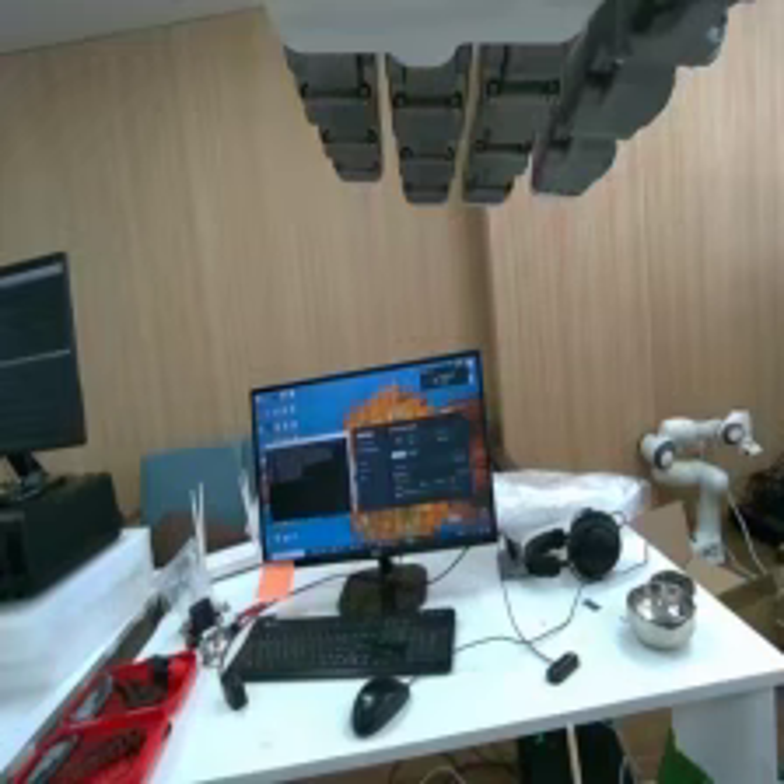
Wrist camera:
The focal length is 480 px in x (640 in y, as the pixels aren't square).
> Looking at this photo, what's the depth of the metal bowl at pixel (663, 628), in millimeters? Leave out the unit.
793
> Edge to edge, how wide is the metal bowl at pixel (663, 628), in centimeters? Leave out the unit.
10.6
